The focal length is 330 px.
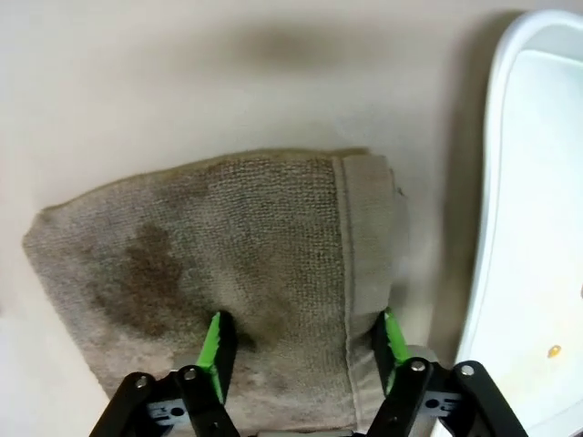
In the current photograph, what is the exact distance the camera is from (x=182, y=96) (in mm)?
116

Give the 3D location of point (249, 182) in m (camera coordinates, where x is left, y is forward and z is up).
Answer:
(0.016, 0.121, 0.016)

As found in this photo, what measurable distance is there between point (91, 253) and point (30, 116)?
0.072m

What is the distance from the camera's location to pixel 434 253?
145 mm

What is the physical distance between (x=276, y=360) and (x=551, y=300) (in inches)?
6.74

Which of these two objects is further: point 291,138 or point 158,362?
point 158,362

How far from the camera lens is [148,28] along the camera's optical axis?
4.12 inches

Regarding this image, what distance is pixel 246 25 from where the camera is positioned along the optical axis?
10.7 cm

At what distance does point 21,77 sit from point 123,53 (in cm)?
5.9

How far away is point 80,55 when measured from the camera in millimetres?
106

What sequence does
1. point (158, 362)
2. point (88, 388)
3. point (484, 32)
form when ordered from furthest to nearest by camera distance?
point (88, 388) → point (158, 362) → point (484, 32)

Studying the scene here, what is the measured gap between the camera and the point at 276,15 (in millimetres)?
106

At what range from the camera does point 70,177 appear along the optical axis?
12.6 cm

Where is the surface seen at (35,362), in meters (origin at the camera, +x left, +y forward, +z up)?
(0.184, 0.172, -0.098)

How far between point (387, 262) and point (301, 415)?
101 mm

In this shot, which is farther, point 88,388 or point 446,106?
point 88,388

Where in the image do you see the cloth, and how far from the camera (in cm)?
(183, 246), 13.0 cm

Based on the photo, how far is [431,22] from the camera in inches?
4.19
